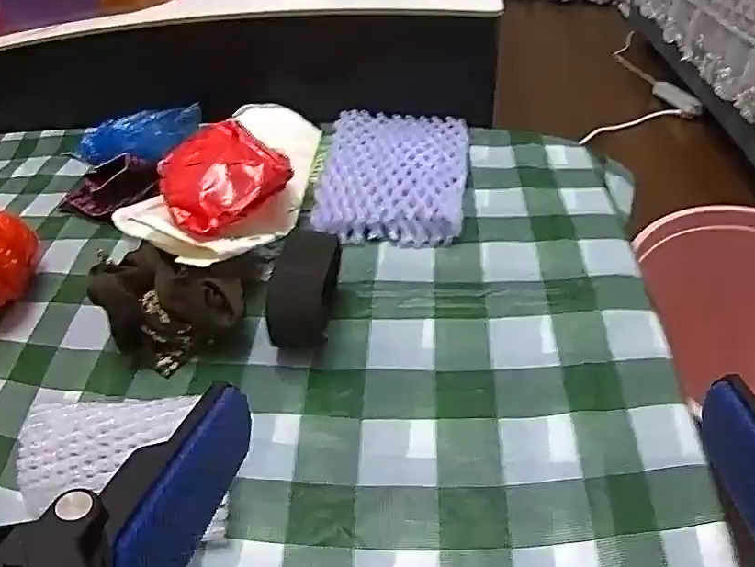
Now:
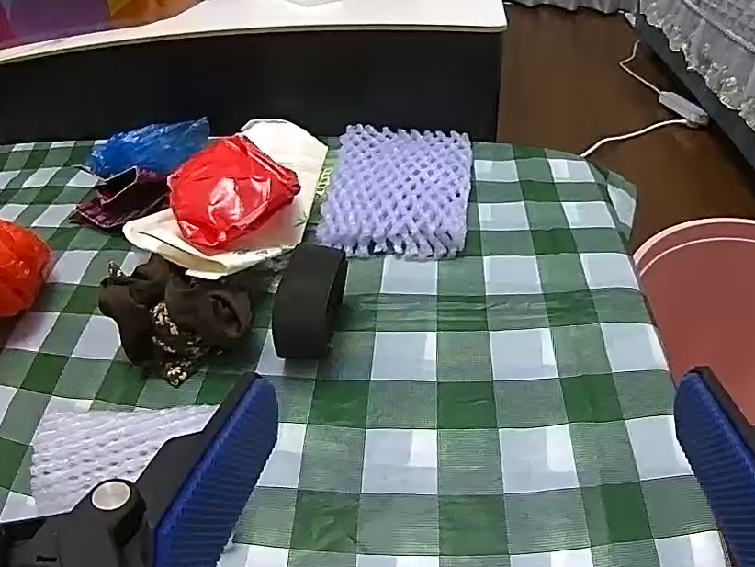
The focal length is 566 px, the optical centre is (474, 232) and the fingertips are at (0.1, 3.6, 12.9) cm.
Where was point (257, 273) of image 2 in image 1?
[249, 260]
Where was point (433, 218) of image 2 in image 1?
[429, 203]
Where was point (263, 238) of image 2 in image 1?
[255, 224]
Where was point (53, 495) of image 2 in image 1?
[41, 490]
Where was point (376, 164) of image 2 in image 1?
[370, 150]
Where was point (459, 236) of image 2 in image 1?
[456, 222]
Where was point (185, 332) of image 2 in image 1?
[175, 320]
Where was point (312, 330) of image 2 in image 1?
[306, 318]
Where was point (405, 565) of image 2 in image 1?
[405, 560]
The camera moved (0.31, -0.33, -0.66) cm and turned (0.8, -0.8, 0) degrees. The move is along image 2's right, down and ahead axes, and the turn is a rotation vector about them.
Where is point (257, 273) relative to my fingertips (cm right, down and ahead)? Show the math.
Match in image 1: (249, 260)
Lens distortion: small
Corrected for the turn = (249, 260) rotated by (-0.8, 0.8, 0) degrees = (258, 268)
Shift in y = 268 - 273 = -5 px, too small to triangulate
Estimated depth ~ 30.4 cm
Right of the camera ~ -12.3 cm
Down from the camera ~ 2.3 cm
Offset = (right, down, depth) - fingertips = (-12.3, 2.3, 30.4) - (0.1, 3.6, 12.9) = (-12.4, -1.3, 17.5) cm
Would the fingertips close on that exact spot? no
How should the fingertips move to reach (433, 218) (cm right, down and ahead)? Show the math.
Match in image 1: (429, 203)
Lens distortion: small
Corrected for the turn = (429, 203) rotated by (-0.8, 0.8, 0) degrees = (437, 211)
Shift in y = 211 - 218 = -7 px, too small to triangulate
Estimated depth ~ 33.6 cm
Right of the camera = (x - centre x) * depth / focal length = (433 - 474) * 33.6 / 566 = -2.4 cm
Down from the camera = (y - centre y) * depth / focal length = (218 - 232) * 33.6 / 566 = -0.8 cm
Offset = (right, down, depth) - fingertips = (-2.4, -0.8, 33.6) - (0.1, 3.6, 12.9) = (-2.5, -4.4, 20.7) cm
Would the fingertips close on that exact spot? no
